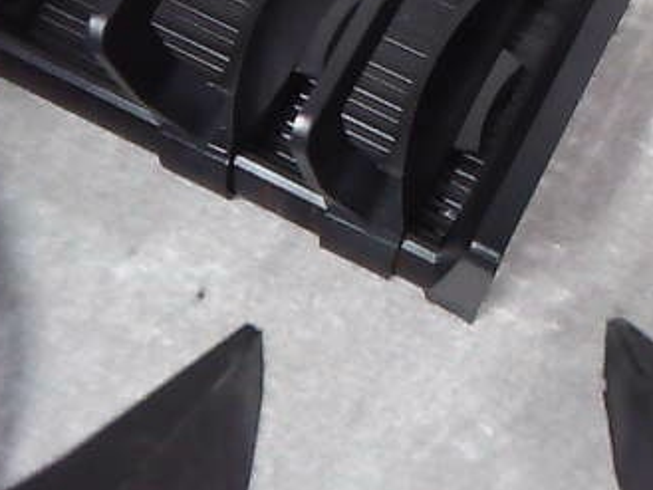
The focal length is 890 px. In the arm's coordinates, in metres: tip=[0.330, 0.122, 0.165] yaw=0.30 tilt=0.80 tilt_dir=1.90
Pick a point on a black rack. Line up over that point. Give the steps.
Black rack: at (352, 52)
Spot straight below the gripper: (443, 449)
Gap right in the image: about -0.020 m
Gap up in the image: about 0.077 m
Image right, in the arm's axes = (cos(yaw), sin(yaw)) = (cos(0.30), sin(0.30)) = (0.955, 0.296)
Image up, in the arm's axes = (-sin(yaw), cos(yaw)) = (-0.296, 0.955)
Move = gap right * image right + gap up * image up = -0.020 * (0.955, 0.296) + 0.077 * (-0.296, 0.955) = (-0.042, 0.068) m
New position = tip + move = (0.330, 0.122) + (-0.042, 0.068) = (0.288, 0.190) m
Distance to move = sqrt((-0.042)^2 + 0.068^2) = 0.080 m
Lined up already (within 0.02 m)? 0.080 >= 0.02, so no
